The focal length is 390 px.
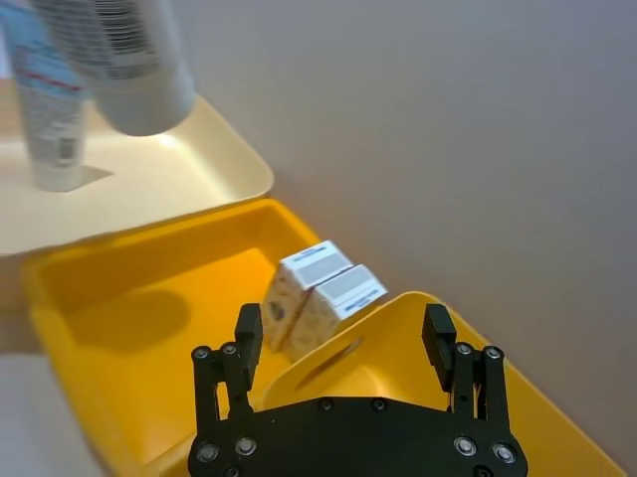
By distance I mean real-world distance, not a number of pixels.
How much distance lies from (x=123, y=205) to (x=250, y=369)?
0.368m

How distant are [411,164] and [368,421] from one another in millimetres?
255

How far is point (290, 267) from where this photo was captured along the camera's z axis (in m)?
0.321

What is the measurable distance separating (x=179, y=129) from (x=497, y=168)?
1.433 ft

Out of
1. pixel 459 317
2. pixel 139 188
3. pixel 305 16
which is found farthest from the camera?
pixel 139 188

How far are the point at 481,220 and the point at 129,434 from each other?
1.025ft

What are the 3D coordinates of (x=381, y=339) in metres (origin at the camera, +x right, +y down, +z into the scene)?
(0.057, 0.094, 0.363)

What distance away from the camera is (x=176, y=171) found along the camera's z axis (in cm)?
51.8

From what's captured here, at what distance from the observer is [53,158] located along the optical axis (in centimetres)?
39.2

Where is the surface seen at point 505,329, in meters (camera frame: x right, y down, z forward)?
(0.149, 0.073, 0.313)

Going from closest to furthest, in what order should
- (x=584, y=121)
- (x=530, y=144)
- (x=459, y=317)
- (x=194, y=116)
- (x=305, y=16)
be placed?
(x=584, y=121), (x=530, y=144), (x=459, y=317), (x=305, y=16), (x=194, y=116)

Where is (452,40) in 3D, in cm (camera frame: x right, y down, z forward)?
(9.6, -14.5, 28.2)

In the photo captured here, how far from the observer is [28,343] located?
0.306 metres

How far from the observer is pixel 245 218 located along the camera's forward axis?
41.0 cm

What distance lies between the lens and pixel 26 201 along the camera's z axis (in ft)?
1.315

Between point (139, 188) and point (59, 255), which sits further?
point (139, 188)

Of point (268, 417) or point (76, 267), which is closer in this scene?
point (268, 417)

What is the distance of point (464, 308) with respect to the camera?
333mm

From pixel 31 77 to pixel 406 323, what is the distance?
0.403 meters

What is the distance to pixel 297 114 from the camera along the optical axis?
0.413 meters

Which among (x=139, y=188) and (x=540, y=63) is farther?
(x=139, y=188)

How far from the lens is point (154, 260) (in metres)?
0.357

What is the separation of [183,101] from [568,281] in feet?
0.893
